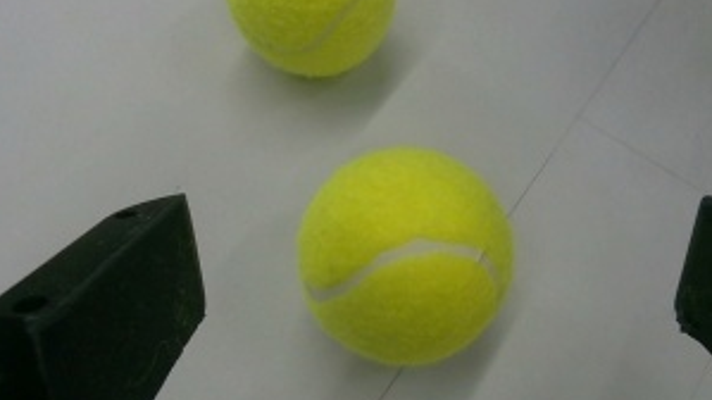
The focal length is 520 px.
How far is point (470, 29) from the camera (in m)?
0.245
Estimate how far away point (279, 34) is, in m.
0.187
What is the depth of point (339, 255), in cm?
13.6
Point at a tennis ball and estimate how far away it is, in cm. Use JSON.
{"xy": [406, 234], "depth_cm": 13.2}
